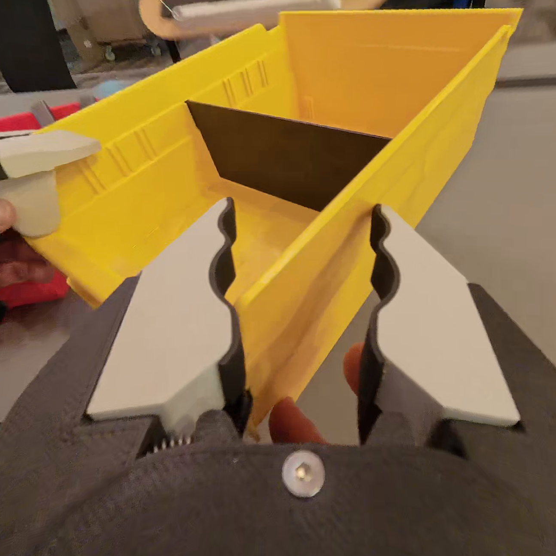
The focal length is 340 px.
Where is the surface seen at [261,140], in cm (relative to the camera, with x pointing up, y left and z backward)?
(10.1, 1.1, -24.2)

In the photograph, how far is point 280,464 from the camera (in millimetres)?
55

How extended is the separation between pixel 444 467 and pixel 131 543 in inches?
1.69

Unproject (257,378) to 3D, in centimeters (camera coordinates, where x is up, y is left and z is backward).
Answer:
(-3.7, 0.7, -13.8)

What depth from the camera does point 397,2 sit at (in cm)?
135.4

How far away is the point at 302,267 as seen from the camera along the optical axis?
12.3cm

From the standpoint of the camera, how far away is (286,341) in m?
0.142

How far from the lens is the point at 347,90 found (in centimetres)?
30.8

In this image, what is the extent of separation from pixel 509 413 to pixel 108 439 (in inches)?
2.73

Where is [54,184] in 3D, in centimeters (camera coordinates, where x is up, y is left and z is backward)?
(6.0, 13.7, -21.7)

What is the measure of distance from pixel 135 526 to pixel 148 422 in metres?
0.017

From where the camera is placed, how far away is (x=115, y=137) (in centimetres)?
24.4

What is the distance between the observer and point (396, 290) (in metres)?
0.088

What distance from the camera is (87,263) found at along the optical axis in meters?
0.199

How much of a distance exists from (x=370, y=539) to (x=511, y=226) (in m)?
0.351

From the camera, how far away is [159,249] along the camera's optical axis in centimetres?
28.0

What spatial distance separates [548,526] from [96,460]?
6.5cm
